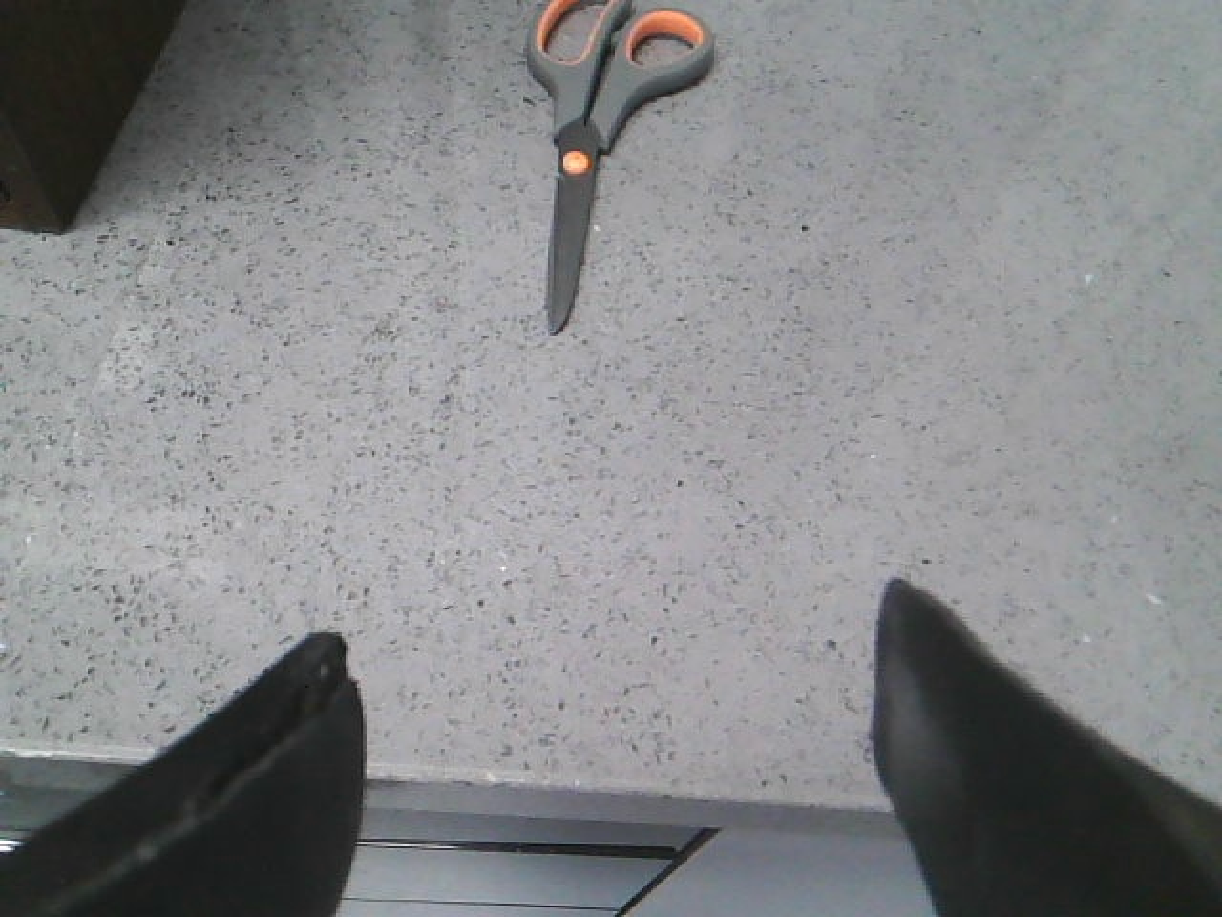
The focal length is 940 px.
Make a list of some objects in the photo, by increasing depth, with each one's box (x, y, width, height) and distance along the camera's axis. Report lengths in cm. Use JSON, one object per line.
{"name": "dark brown box", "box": [0, 0, 183, 231], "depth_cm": 31.6}
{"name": "gray and orange scissors", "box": [527, 0, 187, 334], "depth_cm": 39.4}

